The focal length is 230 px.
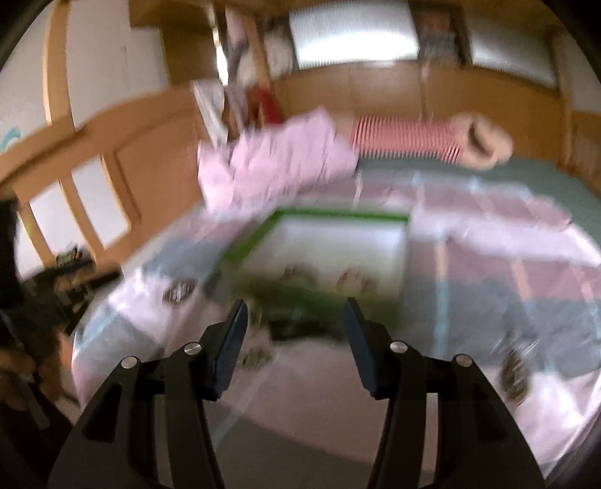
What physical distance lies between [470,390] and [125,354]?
0.467 m

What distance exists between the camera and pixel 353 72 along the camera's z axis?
0.954m

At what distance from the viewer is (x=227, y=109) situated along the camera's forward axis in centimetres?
83.9

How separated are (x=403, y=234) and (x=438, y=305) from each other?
0.489 feet

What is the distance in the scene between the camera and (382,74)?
2.978 ft

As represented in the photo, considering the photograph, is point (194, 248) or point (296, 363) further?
point (194, 248)

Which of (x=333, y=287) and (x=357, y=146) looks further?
(x=357, y=146)

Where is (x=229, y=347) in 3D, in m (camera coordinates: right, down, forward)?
(-0.028, 0.042, 0.085)

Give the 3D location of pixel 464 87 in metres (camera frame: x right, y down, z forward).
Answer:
(0.880, -0.824, 0.754)

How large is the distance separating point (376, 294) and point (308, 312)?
10.8cm

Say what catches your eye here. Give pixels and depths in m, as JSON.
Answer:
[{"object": "box", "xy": [312, 297], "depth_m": 0.294}]

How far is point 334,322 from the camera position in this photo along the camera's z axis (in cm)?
30.6

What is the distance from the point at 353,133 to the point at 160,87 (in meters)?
1.874

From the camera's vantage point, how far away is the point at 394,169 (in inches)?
30.64

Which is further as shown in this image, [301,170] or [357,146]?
[357,146]

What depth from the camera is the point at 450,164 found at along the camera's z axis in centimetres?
75.2

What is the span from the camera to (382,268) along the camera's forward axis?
0.375 metres

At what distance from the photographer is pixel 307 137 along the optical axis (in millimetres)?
754
